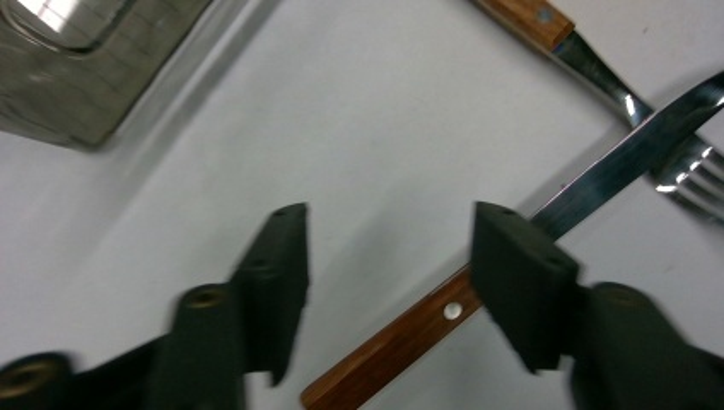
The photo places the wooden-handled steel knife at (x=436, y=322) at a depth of 0.134 m.
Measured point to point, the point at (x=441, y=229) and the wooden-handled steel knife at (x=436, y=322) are 0.034 m apart.
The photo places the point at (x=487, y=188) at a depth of 0.139 m.
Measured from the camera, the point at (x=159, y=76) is 0.151 m away.
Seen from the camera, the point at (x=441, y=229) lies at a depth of 0.139 m.
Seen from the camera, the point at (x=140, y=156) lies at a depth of 0.151 m.
